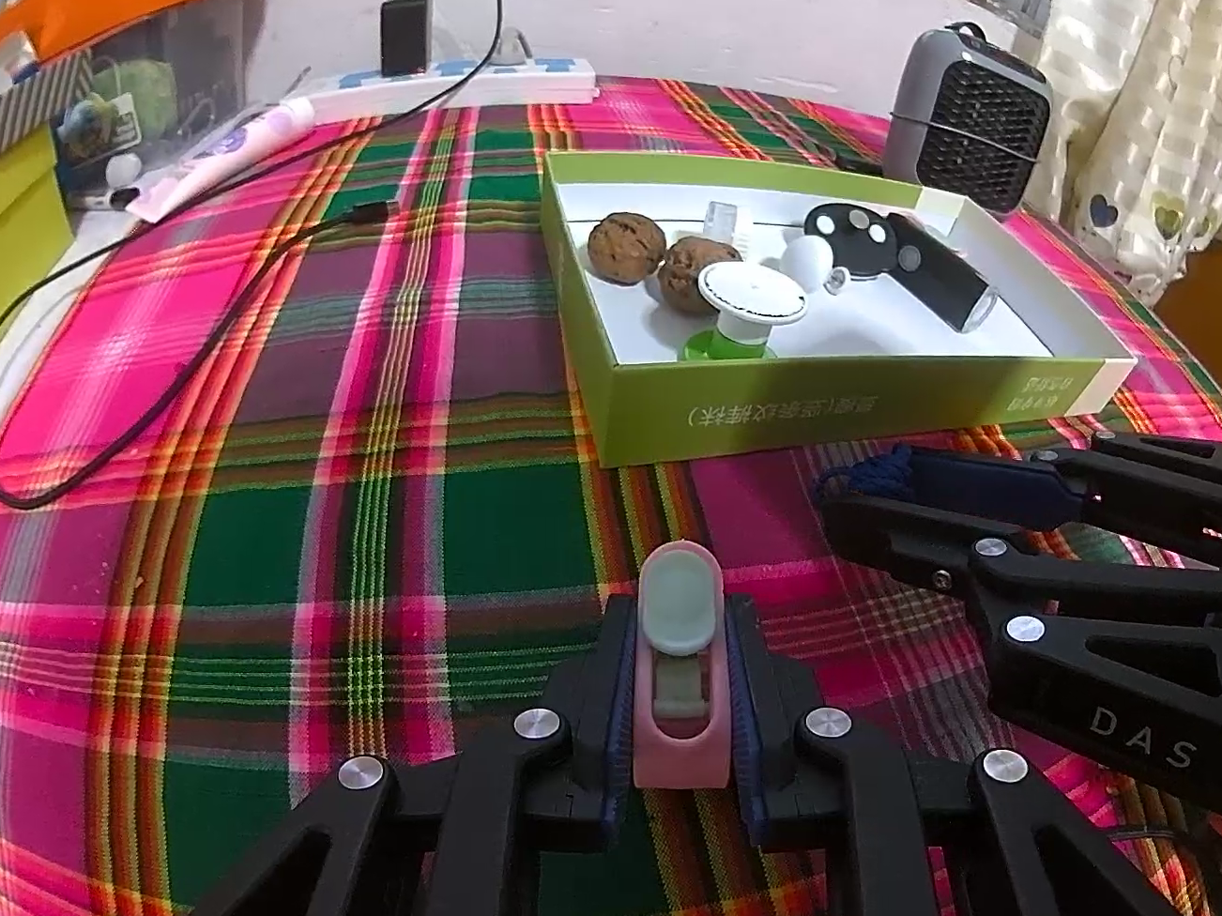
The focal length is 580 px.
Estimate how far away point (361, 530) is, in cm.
13.1
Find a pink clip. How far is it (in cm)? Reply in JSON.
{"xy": [680, 722], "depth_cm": 9.7}
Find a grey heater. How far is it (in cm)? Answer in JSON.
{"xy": [972, 108], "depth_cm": 28.7}
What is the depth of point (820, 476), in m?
0.167
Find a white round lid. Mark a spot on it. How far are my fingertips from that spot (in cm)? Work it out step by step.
Where the fingertips would meet: pixel (677, 614), depth ≈ 13.1 cm
White round lid: pixel (759, 294), depth ≈ 16.3 cm
Forward = object depth − fingertip depth = 16.3 − 13.1 = 3.2 cm
Right of the fingertips ≈ 2.4 cm
Down from the fingertips ≈ -8.5 cm
Distance = √(forward² + right² + down²) = √(3.2² + 2.4² + (-8.5)²) = 9.4 cm
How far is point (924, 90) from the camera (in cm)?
28.8
